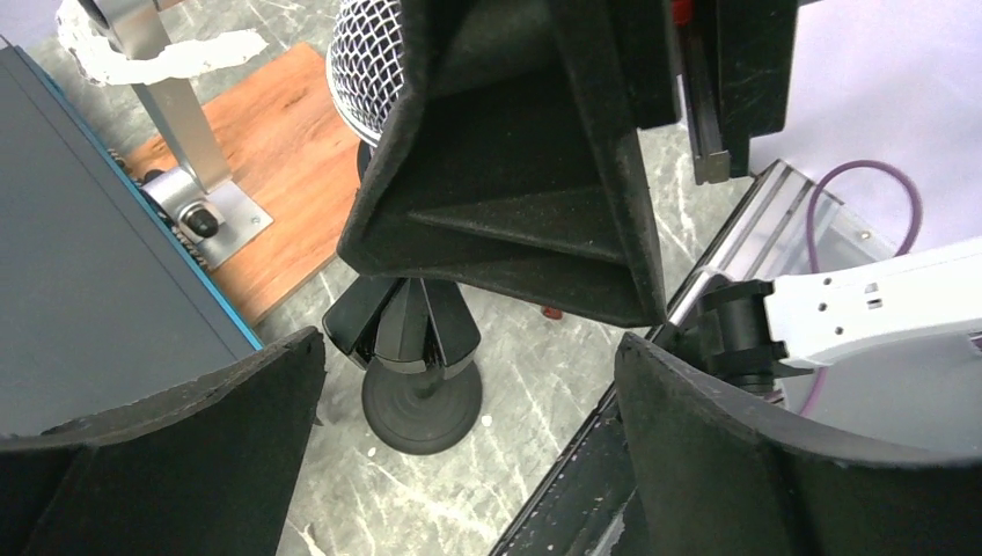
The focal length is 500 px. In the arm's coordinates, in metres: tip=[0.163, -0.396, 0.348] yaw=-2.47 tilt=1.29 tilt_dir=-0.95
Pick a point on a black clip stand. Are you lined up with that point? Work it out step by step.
Black clip stand: pixel (400, 327)
Where the gripper would land if lowered vertically: (469, 339)
Error right in the picture ≈ -0.021 m
Error up in the picture ≈ 0.006 m
Picture right, in the arm's axes = (cos(yaw), sin(yaw)) = (cos(-2.47), sin(-2.47)) = (-0.783, -0.622)
Picture up, in the arm's axes = (-sin(yaw), cos(yaw)) = (0.622, -0.783)
Move = error right × picture right + error up × picture up = -0.021 × (-0.783, -0.622) + 0.006 × (0.622, -0.783) = (0.020, 0.008) m
Goal = tip + move = (0.163, -0.396) + (0.020, 0.008) = (0.183, -0.388) m
Distance to move = √(0.020² + 0.008²) = 0.022 m
Lined up (within 0.02 m)? 0.022 ≥ 0.02, so no
